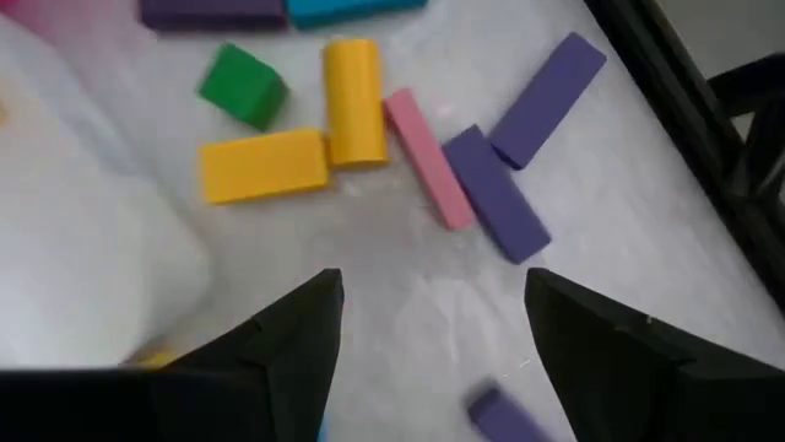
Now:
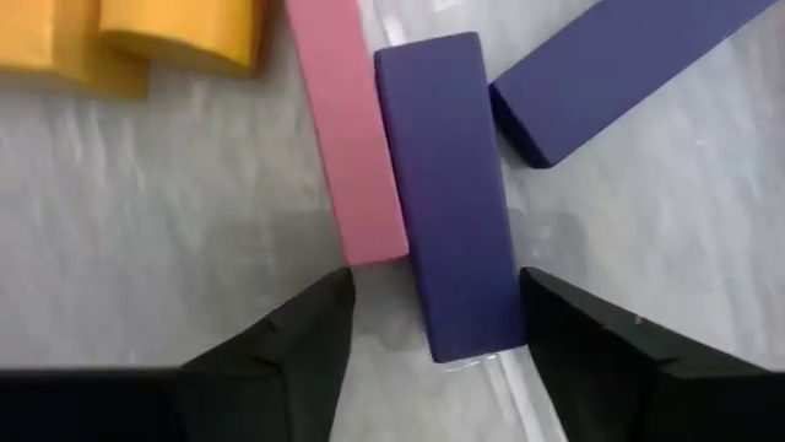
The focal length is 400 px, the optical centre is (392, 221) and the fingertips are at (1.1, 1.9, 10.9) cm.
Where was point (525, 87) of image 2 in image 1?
[504, 137]
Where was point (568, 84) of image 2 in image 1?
[520, 131]
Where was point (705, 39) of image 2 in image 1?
[574, 93]
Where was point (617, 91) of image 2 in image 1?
[543, 130]
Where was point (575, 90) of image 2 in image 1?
[524, 133]
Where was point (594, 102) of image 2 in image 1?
[534, 137]
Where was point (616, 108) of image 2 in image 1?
[544, 137]
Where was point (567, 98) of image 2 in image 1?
[522, 138]
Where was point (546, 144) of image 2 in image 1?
[518, 159]
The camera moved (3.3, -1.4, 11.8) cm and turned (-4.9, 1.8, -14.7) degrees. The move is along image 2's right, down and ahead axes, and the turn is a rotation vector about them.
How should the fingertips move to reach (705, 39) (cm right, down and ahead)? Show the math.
Match in image 1: (574, 93)
Lens distortion: small
With the camera's turn undone = (574, 93) rotated by (4.9, -1.8, 14.7) degrees = (595, 107)
Disparity in x = 595 - 705 = -110 px
Pixels from centre = 595 - 392 = 203 px
Depth = (focal length × move right - pixels from centre × move ahead) / disparity = (400 × 3.3 - 203 × 11.8) / (-110) = (1320 - 2395.4) / (-110) = -1075.4 / (-110) = 9.8 cm
Right of the camera = (x - centre x) × depth / focal length = (705 - 392) × 9.8 / 400 = 7.7 cm
Down from the camera = (y - centre y) × depth / focal length = (39 - 221) × 9.8 / 400 = -4.5 cm
Offset = (right, down, depth) - fingertips = (7.7, -4.5, 9.8) - (1.1, 1.9, 10.9) = (6.6, -6.4, -1.1) cm
Between the fingers? no
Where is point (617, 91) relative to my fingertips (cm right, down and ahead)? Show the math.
Match in image 1: (543, 130)
Lens distortion: small
With the camera's turn undone = (543, 130) rotated by (4.9, -1.8, 14.7) degrees = (554, 135)
Disparity in x = 554 - 617 = -63 px
Pixels from centre = 554 - 392 = 162 px
Depth = (focal length × move right - pixels from centre × move ahead) / disparity = (400 × 3.3 - 162 × 11.8) / (-63) = (1320 - 1911.6) / (-63) = -591.6 / (-63) = 9.4 cm
Right of the camera = (x - centre x) × depth / focal length = (617 - 392) × 9.4 / 400 = 5.3 cm
Down from the camera = (y - centre y) × depth / focal length = (91 - 221) × 9.4 / 400 = -3.1 cm
Offset = (right, down, depth) - fingertips = (5.3, -3.1, 9.4) - (1.1, 1.9, 10.9) = (4.2, -5.0, -1.5) cm
Between the fingers? no
